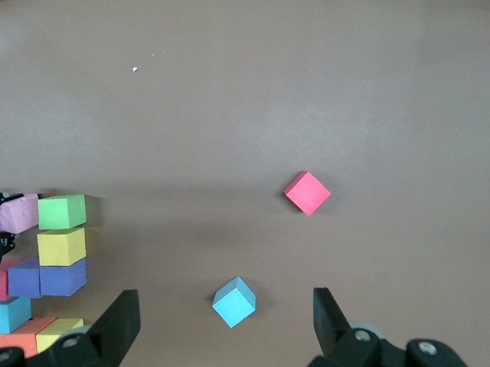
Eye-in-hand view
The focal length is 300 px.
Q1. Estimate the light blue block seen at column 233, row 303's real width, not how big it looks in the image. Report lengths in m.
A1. 0.078

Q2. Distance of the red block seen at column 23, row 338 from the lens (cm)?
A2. 58.3

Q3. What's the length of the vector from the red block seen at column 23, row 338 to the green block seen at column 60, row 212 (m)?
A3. 0.270

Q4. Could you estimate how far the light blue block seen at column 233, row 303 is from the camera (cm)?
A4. 56.5

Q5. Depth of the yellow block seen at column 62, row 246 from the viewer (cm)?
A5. 56.3

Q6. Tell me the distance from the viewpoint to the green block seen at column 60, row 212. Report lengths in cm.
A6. 55.3

